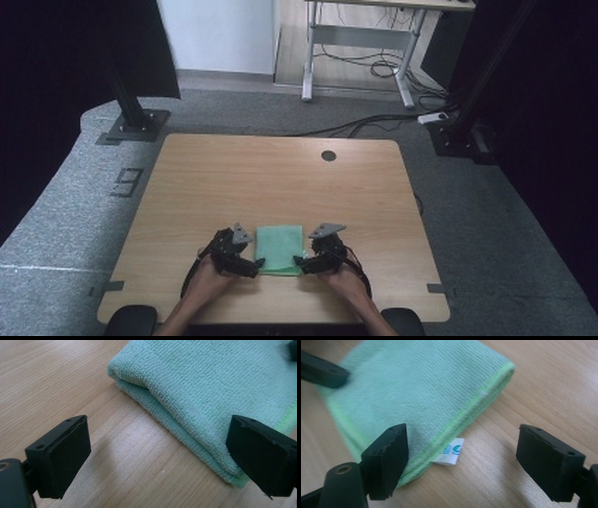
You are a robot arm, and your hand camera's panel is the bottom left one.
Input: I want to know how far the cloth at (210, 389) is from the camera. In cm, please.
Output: It's 9.7 cm away.
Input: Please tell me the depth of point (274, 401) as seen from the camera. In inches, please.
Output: It's roughly 4.0 in from the lens.
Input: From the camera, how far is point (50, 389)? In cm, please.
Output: 12.9 cm from the camera.
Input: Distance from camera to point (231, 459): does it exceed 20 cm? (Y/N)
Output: N
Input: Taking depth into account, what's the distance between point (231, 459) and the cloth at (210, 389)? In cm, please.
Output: Roughly 4.5 cm in a straight line.
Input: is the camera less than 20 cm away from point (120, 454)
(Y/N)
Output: Y
